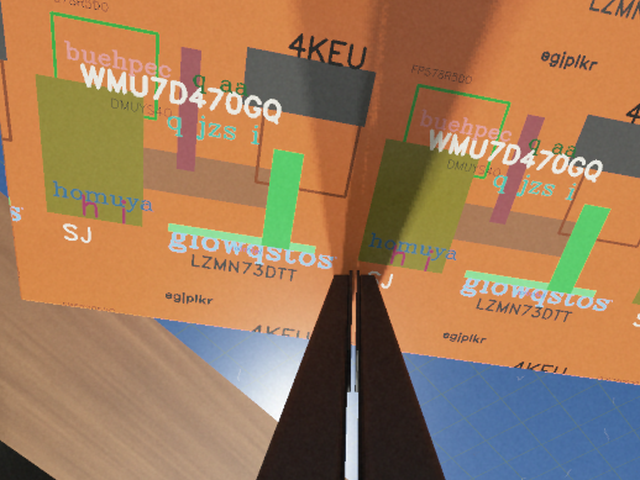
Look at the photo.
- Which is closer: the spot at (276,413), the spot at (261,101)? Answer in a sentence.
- The spot at (261,101) is closer.
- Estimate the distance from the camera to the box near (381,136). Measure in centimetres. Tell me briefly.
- Maybe 11.7 centimeters.
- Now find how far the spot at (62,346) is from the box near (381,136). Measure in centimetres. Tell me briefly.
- 14.3 centimeters or so.
